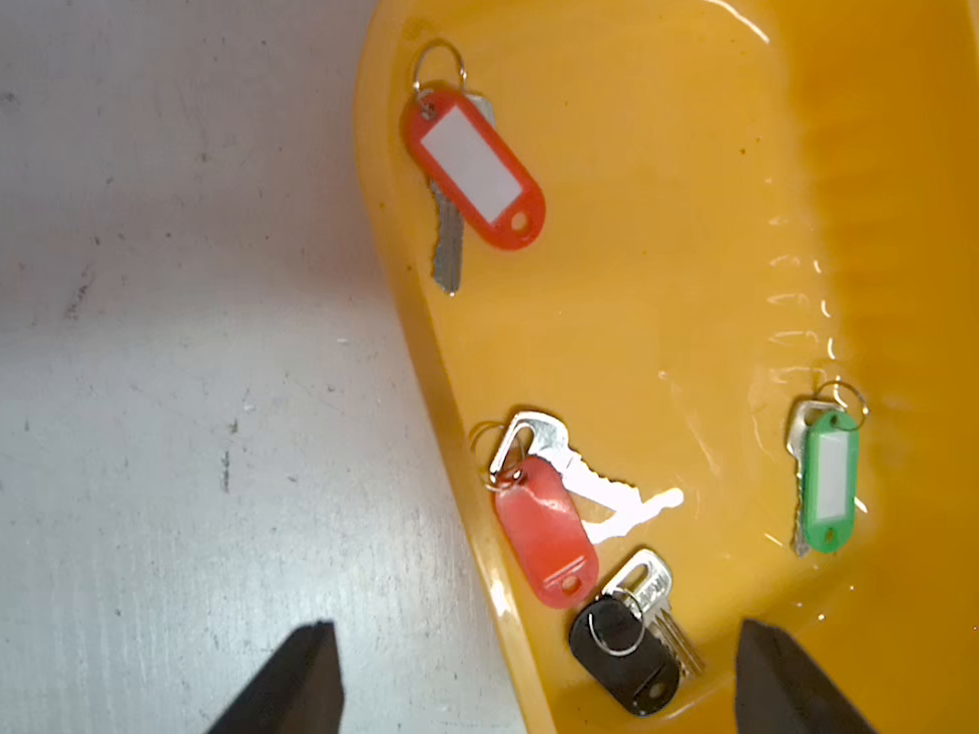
[request] If a horizontal line swept up the image from its bottom edge, which would it touch first, the black-tagged key at pixel (620, 658) or the white label at pixel (472, 168)?
[reply] the black-tagged key
[request] Should someone behind the camera, looking the same way, grab the green-tagged key at pixel (827, 481) with their right or left hand to avoid reaching across their body?
[reply] right
[request] If this photo were flipped left-to-right, would the white label at pixel (472, 168) be to the left or right of the black-tagged key at pixel (620, 658)?
[reply] right
[request] Someone facing the camera is told to glance toward the green-tagged key at pixel (827, 481). With 12 o'clock straight ahead, should they glance nearer 9 o'clock or 3 o'clock?
[reply] 9 o'clock
